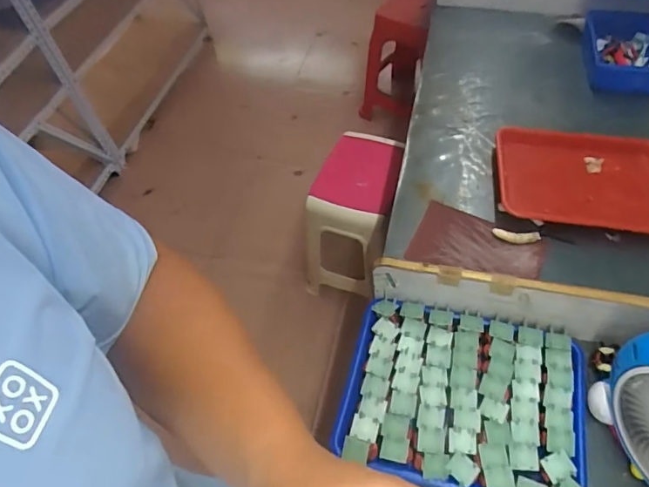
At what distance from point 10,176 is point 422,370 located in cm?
58.6

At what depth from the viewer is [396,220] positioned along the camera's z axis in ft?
3.020

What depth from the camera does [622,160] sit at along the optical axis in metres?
0.959

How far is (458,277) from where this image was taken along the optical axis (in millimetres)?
714

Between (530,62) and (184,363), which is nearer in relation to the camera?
(184,363)

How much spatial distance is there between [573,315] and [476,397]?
0.647 feet

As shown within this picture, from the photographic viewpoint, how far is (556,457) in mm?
626

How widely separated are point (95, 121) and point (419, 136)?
1.192 meters

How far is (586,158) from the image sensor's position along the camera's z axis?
979 mm

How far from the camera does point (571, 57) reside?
3.854 feet

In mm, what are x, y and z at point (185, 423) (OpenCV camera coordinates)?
(-89, 117, 340)

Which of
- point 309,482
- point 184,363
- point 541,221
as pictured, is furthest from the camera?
point 541,221

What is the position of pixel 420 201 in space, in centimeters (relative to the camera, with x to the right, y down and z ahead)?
(19.0, -8.2, 94.0)

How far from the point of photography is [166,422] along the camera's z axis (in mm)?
352

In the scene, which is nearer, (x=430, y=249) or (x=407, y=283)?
(x=407, y=283)

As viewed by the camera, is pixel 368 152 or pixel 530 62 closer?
pixel 530 62

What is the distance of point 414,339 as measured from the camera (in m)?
0.742

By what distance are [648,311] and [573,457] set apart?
0.752 ft

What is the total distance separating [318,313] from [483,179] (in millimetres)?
861

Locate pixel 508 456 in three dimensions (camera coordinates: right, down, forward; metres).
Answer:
(0.240, 0.276, 0.636)

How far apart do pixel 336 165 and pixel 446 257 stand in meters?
0.671

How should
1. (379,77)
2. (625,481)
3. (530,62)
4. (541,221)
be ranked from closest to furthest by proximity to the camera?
(625,481)
(541,221)
(530,62)
(379,77)

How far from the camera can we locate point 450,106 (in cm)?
112.0
